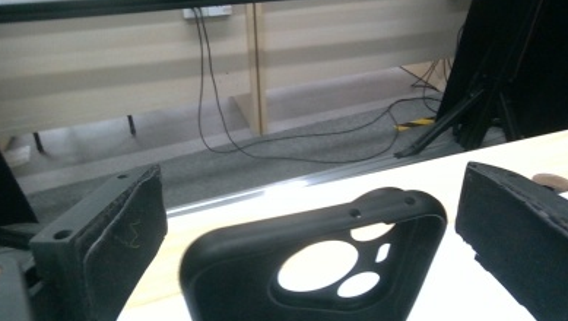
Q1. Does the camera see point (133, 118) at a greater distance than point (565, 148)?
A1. Yes

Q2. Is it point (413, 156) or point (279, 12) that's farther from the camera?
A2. Point (413, 156)

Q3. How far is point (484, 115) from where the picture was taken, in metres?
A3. 1.36 meters

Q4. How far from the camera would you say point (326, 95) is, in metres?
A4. 1.89 meters

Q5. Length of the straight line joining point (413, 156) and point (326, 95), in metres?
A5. 0.65 meters

